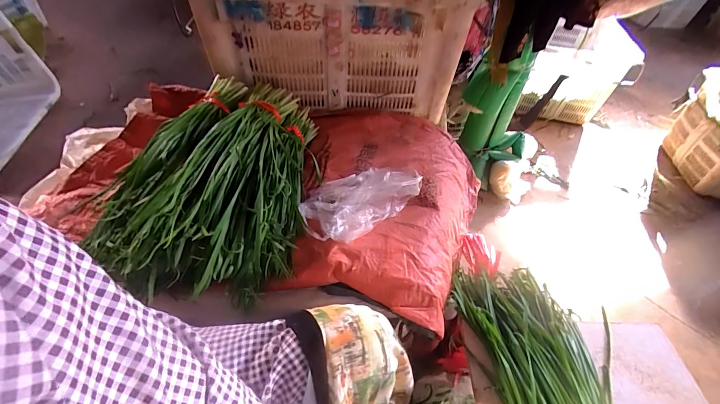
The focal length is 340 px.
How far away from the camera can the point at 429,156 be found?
2.733 feet

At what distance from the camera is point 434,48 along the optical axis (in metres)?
0.847

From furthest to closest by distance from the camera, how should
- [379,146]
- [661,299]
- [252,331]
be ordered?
[661,299] > [379,146] > [252,331]

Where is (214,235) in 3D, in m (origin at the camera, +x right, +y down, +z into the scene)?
(-0.221, 0.050, 0.516)

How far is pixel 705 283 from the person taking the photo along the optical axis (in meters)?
1.159

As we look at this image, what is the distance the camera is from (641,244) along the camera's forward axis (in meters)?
1.304

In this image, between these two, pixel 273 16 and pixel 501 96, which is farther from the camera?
pixel 501 96

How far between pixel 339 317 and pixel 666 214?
1.599 m

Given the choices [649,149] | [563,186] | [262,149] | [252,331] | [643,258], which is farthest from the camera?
[649,149]

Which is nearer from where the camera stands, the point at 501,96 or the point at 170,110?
the point at 170,110

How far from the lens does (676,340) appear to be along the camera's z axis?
1.023 meters

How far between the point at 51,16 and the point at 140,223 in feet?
7.581

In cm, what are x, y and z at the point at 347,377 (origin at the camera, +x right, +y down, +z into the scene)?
(-1.6, 21.5, 41.5)

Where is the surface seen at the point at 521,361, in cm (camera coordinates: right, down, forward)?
(27.4, 27.0, 57.6)

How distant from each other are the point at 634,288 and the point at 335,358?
1226mm

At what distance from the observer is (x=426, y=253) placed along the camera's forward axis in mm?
621

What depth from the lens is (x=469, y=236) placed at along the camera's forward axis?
88.8cm

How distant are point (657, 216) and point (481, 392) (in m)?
1.318

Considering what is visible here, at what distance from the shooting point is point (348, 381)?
41.5 cm

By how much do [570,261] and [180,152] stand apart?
51.28 inches

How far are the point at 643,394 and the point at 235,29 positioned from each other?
1.017 m

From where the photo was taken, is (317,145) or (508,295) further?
(317,145)

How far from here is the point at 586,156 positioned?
5.483 feet
